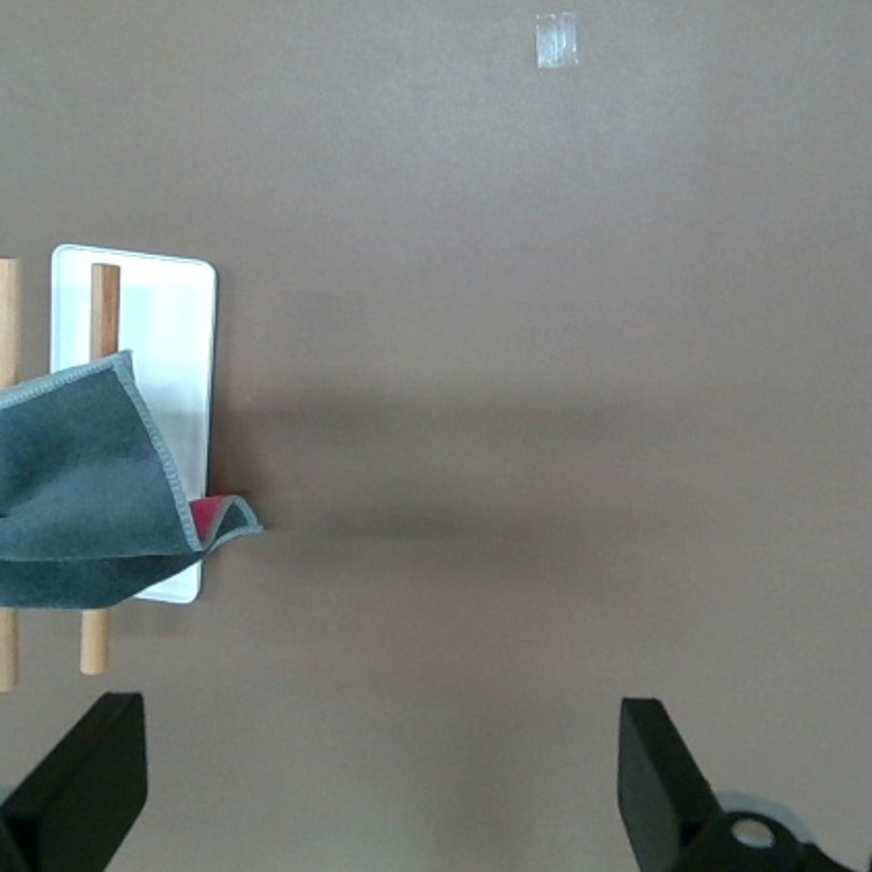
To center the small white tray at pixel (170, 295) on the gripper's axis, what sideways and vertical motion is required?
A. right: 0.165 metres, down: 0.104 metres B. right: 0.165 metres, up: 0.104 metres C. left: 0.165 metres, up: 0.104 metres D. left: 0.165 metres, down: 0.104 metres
C. left: 0.165 metres, up: 0.104 metres
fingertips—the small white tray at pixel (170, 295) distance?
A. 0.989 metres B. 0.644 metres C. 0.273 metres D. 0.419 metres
D. 0.419 metres
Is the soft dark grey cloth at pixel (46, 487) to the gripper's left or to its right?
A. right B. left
B. left
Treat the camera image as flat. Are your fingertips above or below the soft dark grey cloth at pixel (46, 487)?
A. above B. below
B. below
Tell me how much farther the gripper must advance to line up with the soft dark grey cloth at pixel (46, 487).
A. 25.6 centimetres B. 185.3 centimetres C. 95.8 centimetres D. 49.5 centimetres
A. 25.6 centimetres
